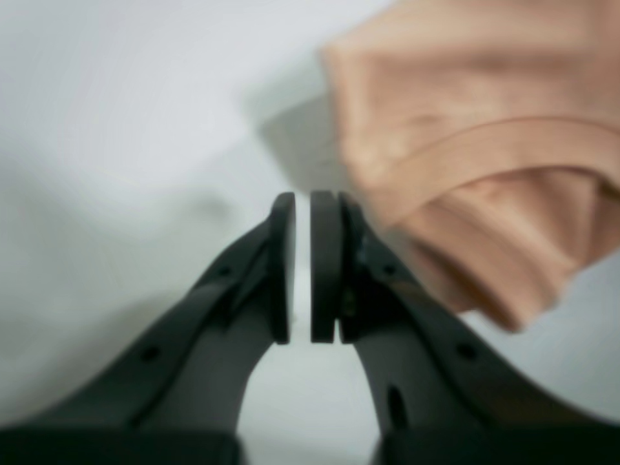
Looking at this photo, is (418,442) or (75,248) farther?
(75,248)

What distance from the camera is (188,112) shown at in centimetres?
20.6

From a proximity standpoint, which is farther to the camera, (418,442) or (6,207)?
(6,207)

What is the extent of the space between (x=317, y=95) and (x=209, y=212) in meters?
0.089

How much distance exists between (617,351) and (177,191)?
10.36 inches

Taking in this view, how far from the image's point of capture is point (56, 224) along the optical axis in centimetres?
21.7

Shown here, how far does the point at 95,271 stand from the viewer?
212mm

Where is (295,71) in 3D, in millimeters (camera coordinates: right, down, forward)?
(-8, -90, 197)

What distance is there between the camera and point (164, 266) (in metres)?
0.207

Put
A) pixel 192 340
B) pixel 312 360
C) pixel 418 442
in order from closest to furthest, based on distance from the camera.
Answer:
pixel 418 442
pixel 192 340
pixel 312 360

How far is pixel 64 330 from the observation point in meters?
0.212

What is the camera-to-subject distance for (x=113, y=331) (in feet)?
0.681

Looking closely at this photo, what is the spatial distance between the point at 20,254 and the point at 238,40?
0.189 m

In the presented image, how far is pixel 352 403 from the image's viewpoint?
19.3 cm

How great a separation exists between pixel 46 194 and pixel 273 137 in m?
0.149

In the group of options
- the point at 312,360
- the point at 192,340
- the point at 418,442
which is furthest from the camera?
the point at 312,360

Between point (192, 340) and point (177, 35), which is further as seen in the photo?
point (177, 35)

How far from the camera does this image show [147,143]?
0.688 feet

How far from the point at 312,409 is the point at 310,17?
218 mm

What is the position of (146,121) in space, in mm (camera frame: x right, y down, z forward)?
(-97, -66, 210)

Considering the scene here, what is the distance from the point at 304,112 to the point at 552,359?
0.640 ft

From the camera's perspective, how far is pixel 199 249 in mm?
204

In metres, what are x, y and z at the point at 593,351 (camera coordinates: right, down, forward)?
(0.156, 0.066, 0.190)
